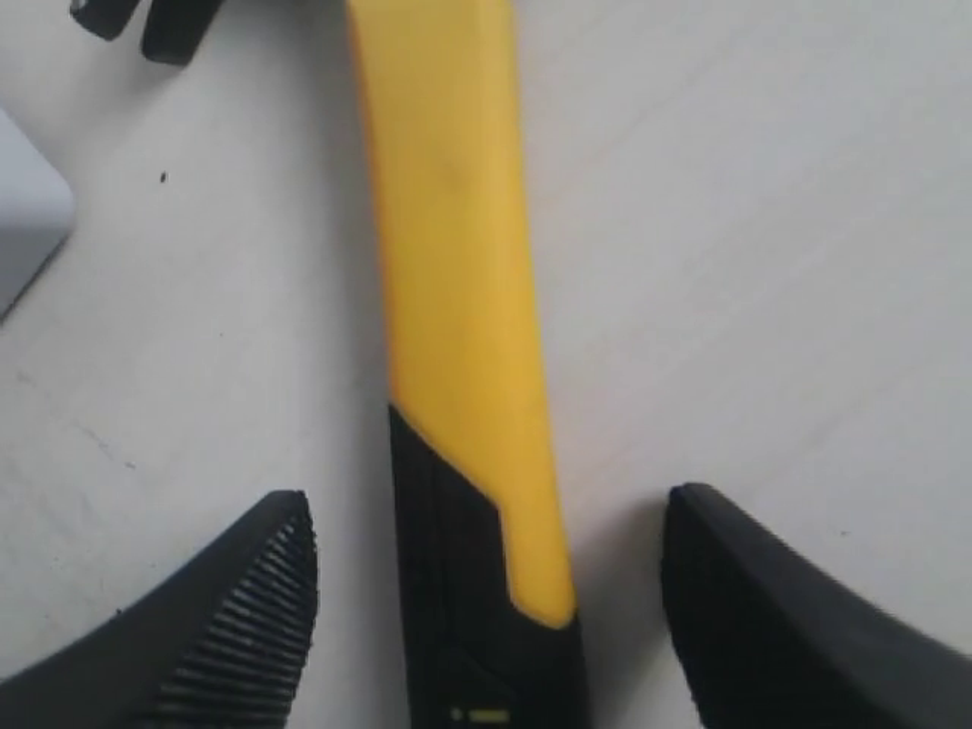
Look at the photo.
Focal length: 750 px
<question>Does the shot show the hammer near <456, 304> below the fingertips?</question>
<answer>No.</answer>
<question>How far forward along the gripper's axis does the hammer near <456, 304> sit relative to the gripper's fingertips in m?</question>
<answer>About 0.005 m along the axis.</answer>
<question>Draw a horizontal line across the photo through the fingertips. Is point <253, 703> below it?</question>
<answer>Yes.</answer>
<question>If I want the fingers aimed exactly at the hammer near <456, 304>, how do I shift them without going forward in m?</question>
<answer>Move 0.006 m left and 0.039 m up.</answer>
